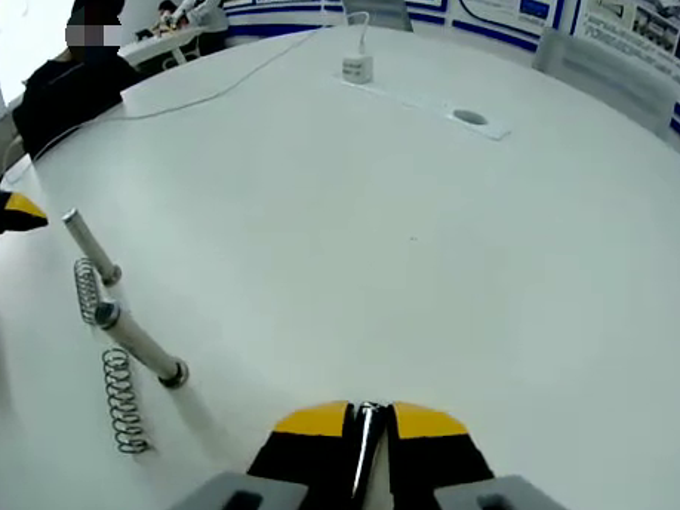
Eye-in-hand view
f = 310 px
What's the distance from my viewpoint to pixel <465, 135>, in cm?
28.3 cm
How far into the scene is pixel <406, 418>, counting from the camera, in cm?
9.1 cm
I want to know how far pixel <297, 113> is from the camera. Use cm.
31.3 cm
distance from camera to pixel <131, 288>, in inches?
6.4 in
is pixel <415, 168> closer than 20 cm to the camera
No
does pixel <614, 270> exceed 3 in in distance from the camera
Yes
